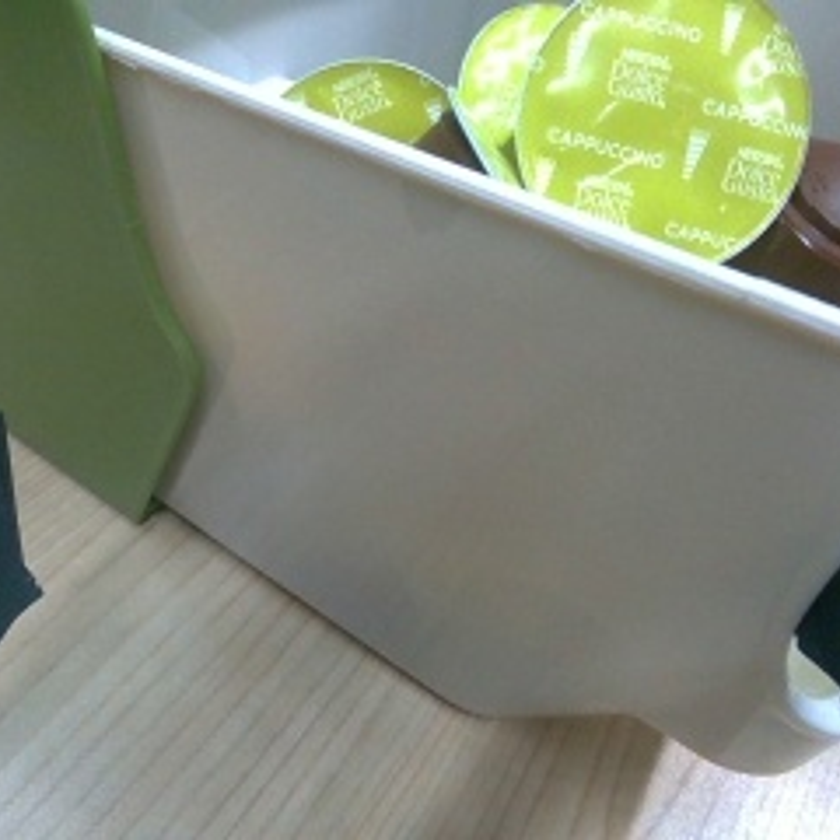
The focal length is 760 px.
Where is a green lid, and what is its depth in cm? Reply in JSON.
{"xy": [659, 134], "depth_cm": 12.4}
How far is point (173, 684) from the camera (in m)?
0.159
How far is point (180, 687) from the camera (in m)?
0.158
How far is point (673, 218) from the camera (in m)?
0.122
